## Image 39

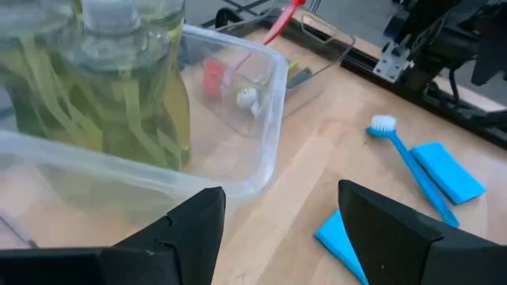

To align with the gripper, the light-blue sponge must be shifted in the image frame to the left.
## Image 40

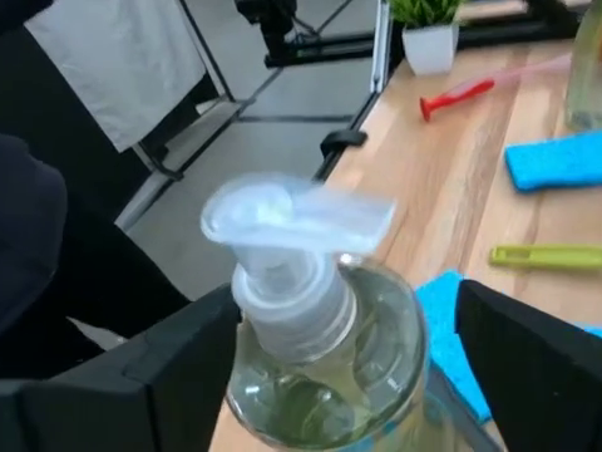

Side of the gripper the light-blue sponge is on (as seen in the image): right
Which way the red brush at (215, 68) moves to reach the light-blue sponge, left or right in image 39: right.
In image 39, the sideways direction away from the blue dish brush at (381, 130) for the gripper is left.
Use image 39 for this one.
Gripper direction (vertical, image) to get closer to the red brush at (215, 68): up.
